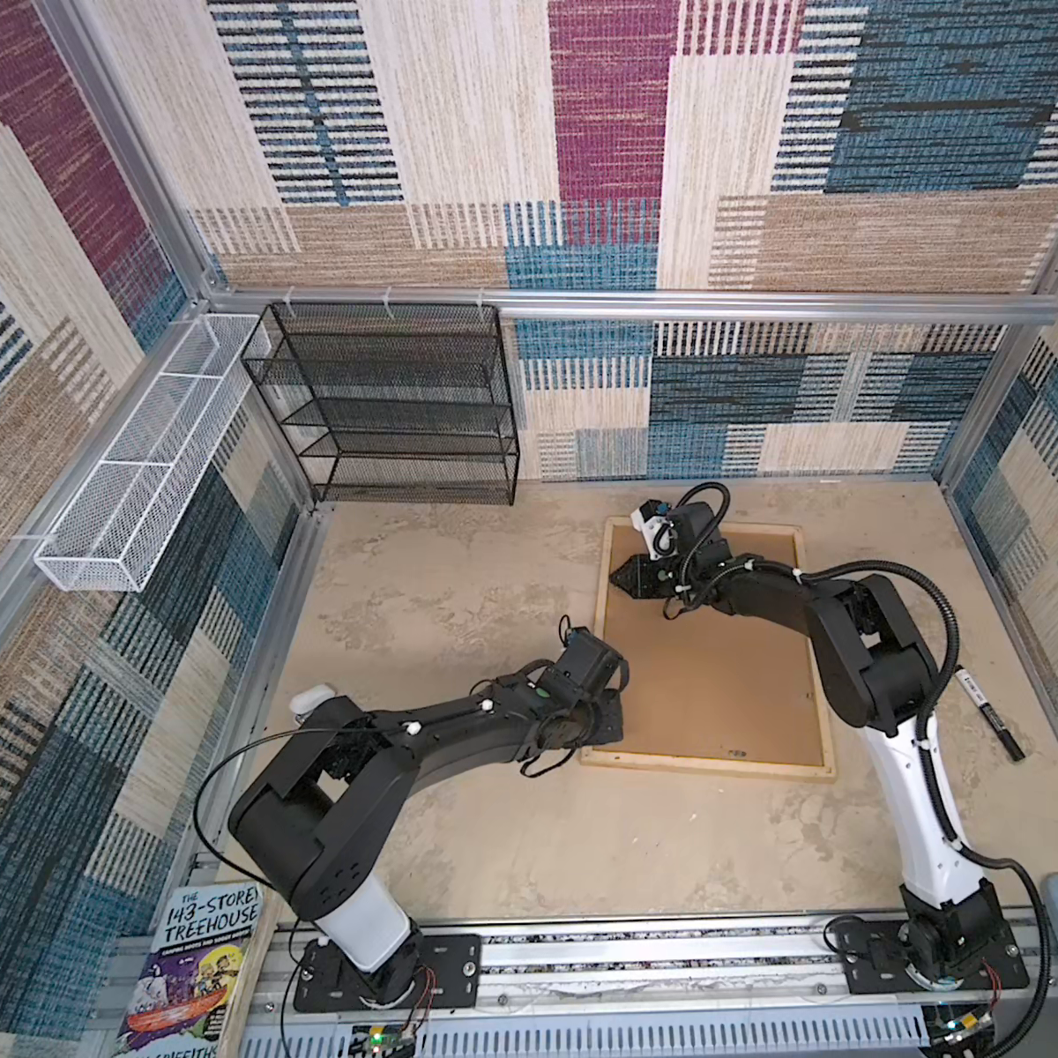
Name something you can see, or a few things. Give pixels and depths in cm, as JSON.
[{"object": "black wire mesh shelf", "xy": [376, 402], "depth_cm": 112.4}, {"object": "white wire mesh basket", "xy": [193, 398], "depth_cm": 87.3}]
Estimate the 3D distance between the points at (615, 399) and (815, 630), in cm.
62.1
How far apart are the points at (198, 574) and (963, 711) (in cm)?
109.7
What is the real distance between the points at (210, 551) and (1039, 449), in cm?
124.8
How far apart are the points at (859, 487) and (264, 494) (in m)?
1.07
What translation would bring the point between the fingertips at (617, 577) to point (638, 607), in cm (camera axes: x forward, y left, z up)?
-8.1, -3.0, -4.1
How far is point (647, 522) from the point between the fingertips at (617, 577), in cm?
11.6
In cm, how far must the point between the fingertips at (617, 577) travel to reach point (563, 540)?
13.6
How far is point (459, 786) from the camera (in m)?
0.89
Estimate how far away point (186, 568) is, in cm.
91.5
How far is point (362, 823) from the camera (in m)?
0.45
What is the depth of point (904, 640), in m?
0.65
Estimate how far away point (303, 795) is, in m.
0.48
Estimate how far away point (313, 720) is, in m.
0.49
